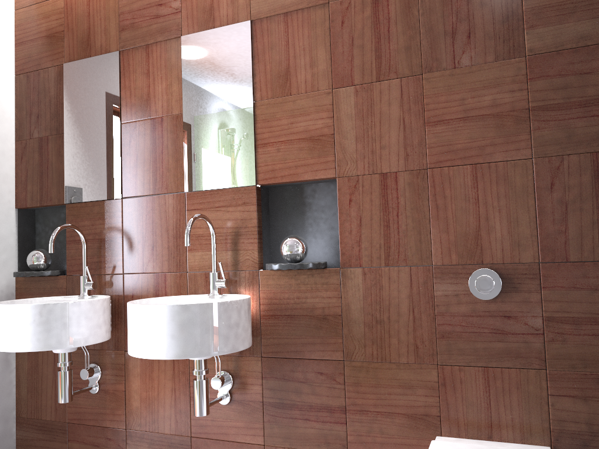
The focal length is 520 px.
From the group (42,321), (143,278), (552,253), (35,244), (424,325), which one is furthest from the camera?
(35,244)

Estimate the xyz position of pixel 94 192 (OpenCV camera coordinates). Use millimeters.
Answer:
(-884, -140, 2238)

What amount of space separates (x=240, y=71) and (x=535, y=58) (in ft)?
3.39

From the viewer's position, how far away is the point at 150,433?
6.82ft

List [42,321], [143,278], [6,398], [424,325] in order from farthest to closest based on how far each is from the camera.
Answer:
[6,398]
[143,278]
[42,321]
[424,325]

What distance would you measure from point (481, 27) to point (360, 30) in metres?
0.40

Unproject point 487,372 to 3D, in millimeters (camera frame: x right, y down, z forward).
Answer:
(582, 457, 1606)

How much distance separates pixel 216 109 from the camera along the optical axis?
2020 mm

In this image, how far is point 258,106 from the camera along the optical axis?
1958mm

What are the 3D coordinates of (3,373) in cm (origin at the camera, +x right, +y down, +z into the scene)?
(-132, 67, 232)

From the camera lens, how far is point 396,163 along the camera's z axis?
1746 millimetres

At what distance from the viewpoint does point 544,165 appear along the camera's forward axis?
1563 millimetres

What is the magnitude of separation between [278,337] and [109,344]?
0.78 m

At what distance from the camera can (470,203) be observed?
5.40ft

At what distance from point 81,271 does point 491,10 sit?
1888 mm

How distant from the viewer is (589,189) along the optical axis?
1515 millimetres

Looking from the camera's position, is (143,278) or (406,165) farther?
(143,278)

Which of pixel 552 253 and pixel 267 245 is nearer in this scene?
pixel 552 253

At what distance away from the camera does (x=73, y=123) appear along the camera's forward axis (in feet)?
7.55

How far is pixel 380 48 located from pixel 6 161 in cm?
177

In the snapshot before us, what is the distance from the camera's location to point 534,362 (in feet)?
5.11

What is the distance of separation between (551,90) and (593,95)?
0.11m

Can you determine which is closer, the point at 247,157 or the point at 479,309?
the point at 479,309
